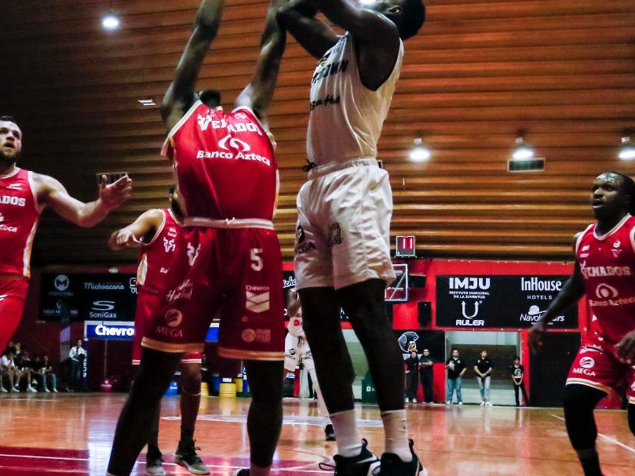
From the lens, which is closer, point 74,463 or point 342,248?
point 342,248

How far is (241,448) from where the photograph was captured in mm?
8129

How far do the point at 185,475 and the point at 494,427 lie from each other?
8.36 m

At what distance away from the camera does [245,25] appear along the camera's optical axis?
16242 millimetres

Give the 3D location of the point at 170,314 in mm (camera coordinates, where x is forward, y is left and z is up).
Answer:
(3385, 571, -299)

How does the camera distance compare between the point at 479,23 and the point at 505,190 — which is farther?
the point at 505,190

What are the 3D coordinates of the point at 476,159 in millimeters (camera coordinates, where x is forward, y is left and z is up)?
(19787, -3416, 1715)

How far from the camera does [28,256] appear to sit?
4.88 meters

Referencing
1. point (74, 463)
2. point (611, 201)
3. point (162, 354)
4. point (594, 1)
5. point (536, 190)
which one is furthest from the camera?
point (536, 190)

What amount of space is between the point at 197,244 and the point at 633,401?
2.91m

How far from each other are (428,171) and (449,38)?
4.19m

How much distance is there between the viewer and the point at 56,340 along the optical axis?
24479mm

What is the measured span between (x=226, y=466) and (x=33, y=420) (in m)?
5.55

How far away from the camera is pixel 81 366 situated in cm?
2374

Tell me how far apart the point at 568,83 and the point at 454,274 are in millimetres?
6721

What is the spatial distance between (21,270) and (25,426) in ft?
19.4

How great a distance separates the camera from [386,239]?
3648 mm

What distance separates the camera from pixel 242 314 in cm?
348

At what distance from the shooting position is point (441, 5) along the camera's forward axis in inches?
630

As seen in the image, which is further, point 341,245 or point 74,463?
point 74,463

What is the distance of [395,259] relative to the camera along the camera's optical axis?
864 inches

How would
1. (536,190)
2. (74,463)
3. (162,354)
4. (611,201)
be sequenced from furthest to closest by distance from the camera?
(536,190)
(74,463)
(611,201)
(162,354)

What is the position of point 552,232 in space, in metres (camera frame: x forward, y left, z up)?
(21.81, -5.53, 0.13)
